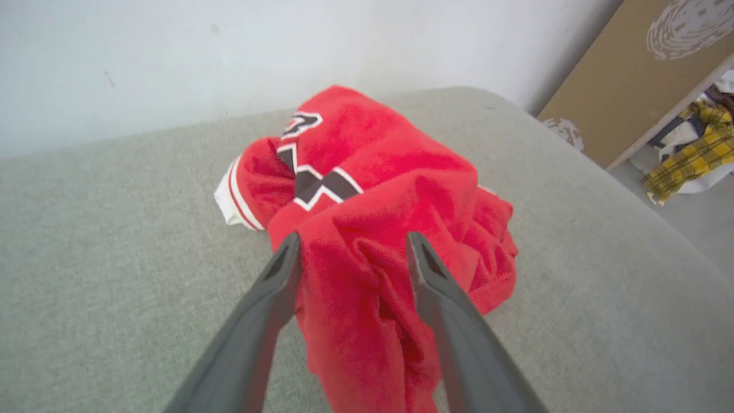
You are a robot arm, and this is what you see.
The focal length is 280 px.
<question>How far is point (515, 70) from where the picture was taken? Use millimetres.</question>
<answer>652</answer>
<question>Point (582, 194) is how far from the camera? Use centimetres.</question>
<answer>34.4</answer>
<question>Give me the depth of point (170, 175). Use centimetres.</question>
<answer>23.1</answer>
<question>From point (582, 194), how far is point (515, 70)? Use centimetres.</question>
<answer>43.4</answer>
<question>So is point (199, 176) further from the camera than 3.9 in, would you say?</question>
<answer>yes</answer>
